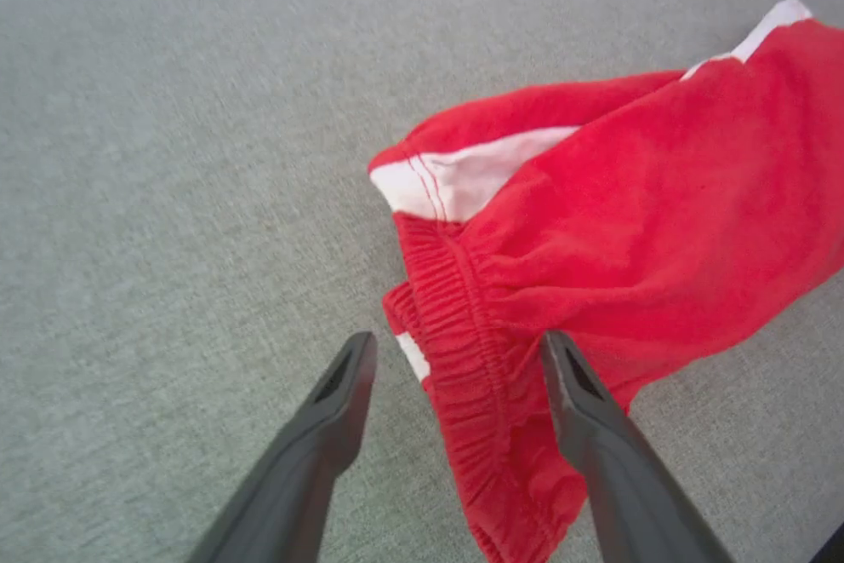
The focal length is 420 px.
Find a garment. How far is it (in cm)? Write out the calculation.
Location: (627, 209)
Opposite edges: (484, 100), (720, 349)
Apparent size = sqrt((720 - 484)^2 + (349 - 100)^2) = 343 px
True size: about 13.0 cm
Depth = focal length * true size / apparent size = 420 * 13.0 / 343 = 15.9 cm
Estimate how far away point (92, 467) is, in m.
0.12
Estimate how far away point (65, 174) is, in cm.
16.0
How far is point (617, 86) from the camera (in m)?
0.19
